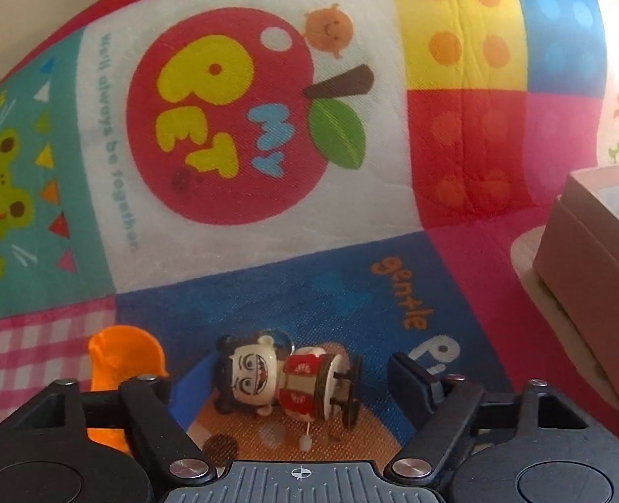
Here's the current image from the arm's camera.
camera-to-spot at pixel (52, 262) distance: 20 centimetres
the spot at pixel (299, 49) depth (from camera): 19 centimetres
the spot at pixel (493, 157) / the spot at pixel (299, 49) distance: 15 centimetres
